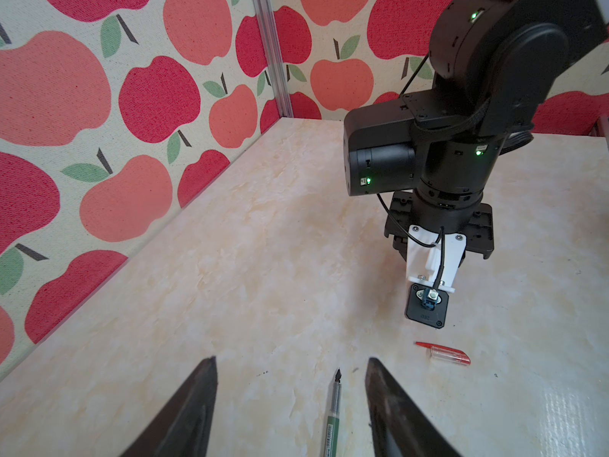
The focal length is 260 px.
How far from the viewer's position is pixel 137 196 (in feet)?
1.689

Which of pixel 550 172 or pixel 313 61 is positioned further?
pixel 313 61

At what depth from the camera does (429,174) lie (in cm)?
23.6

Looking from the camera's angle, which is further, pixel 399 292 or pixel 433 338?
pixel 399 292

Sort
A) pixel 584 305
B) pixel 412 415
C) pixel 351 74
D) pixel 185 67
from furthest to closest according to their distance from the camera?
pixel 351 74
pixel 185 67
pixel 584 305
pixel 412 415

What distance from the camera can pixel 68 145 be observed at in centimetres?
40.6

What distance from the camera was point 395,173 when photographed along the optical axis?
21.6 cm

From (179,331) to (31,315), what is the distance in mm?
278

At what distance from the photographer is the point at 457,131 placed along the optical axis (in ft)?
0.627

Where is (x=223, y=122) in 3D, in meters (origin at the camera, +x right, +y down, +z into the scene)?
(-0.217, -0.263, 0.663)

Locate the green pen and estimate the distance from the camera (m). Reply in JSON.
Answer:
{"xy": [332, 412], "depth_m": 0.277}

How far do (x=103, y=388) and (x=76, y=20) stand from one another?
1.714 feet

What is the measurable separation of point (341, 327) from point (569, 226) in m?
0.344

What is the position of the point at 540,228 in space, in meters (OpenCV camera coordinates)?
(0.333, -0.001, 0.382)

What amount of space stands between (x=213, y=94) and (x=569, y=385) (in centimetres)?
75.3

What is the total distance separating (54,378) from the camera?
0.351 metres

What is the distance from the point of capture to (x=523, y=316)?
30.9 centimetres

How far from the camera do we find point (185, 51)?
0.540m
